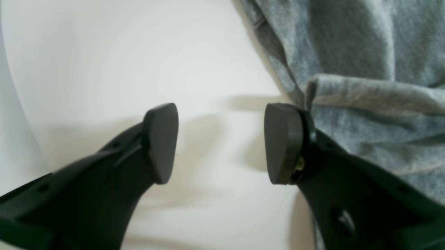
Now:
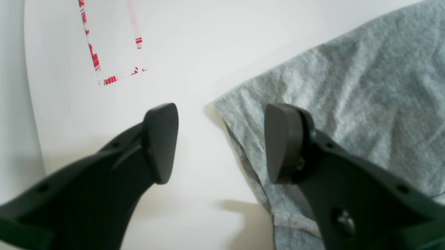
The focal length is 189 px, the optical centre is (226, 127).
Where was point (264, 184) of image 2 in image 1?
[291, 63]
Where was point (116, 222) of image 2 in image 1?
on the gripper
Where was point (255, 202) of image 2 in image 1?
[276, 93]
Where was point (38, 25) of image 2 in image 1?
out of view
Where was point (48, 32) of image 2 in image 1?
out of view
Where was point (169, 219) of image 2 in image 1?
hidden
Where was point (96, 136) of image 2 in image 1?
[58, 34]
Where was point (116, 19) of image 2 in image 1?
out of view
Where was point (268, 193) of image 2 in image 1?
[297, 76]
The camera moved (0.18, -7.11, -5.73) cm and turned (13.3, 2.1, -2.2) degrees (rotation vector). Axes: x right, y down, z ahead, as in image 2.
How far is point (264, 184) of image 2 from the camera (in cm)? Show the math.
Match in image 1: (291, 63)
Lens distortion: small
Corrected for the turn = (291, 63) rotated by (-13.3, -2.1, 2.2) degrees = (282, 112)
Shift in y = 112 − 184 = -72 px
Pixels from centre = 112 − 127 = -15 px
Depth = (focal length × move down − pixels from centre × move ahead) ÷ shift = (189 × (-7.11) − (-15) × (-5.73)) ÷ (-72) = (-1343.79 − 85.95) ÷ (-72) = -1429.74 ÷ (-72) = 19.9 cm
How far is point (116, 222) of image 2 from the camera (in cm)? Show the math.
Match in image 1: it moves with the camera, so can't triangulate
Estimated depth ≈ 7.0 cm
